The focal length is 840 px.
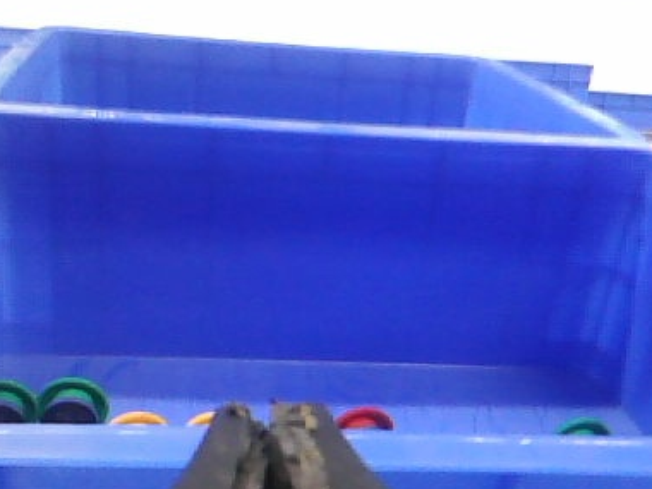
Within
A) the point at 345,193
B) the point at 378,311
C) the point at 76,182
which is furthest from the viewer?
the point at 378,311

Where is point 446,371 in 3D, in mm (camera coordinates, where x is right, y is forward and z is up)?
(81, 571, -85)

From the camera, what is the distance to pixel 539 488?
22.5cm

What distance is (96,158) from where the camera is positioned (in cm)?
48.0

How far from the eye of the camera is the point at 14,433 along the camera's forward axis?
20.2cm

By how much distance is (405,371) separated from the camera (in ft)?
1.852

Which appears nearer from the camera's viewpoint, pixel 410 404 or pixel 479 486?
pixel 479 486

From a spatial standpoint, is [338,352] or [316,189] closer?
[316,189]

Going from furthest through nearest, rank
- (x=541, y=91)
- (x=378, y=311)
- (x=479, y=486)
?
(x=541, y=91) → (x=378, y=311) → (x=479, y=486)

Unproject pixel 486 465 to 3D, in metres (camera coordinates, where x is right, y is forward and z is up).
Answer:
(0.040, 0.216, -0.056)

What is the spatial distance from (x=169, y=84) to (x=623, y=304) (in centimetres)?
43.1

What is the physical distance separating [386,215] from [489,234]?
0.069 meters

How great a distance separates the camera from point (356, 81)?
77.9 centimetres

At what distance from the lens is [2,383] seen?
0.427 meters

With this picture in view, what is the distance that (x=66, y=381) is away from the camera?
1.442ft

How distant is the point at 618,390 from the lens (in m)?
0.560

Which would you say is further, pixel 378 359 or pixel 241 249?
pixel 378 359

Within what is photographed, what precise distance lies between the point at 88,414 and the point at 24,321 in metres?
0.111

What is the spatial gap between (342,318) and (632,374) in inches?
7.26

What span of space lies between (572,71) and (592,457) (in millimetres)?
1309

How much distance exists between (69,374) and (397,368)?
213mm

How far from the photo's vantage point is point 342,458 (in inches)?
3.70

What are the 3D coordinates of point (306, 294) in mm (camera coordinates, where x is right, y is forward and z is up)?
(-13, 537, -32)
